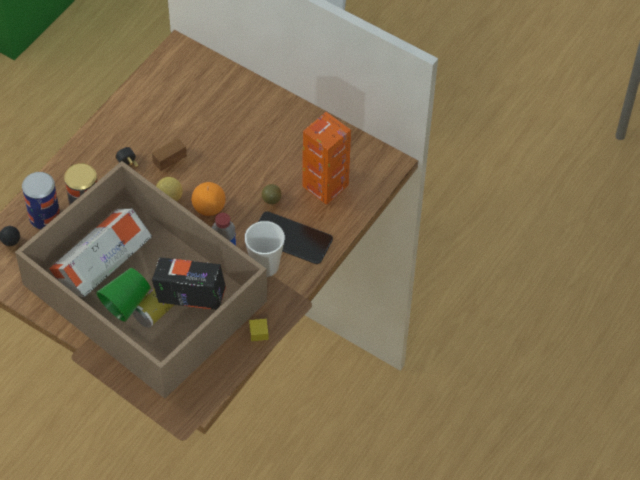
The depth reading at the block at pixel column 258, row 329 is 3.44 metres.
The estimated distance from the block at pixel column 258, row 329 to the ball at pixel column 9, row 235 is 0.56 metres.
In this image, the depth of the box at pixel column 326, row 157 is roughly 3.50 metres.
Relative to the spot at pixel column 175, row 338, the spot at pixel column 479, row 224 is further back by 1.27 metres.
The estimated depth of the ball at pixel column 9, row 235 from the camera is 3.54 metres.
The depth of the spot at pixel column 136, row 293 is 3.39 metres.
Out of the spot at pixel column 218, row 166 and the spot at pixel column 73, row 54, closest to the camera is the spot at pixel column 218, row 166.
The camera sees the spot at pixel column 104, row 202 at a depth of 3.57 metres.
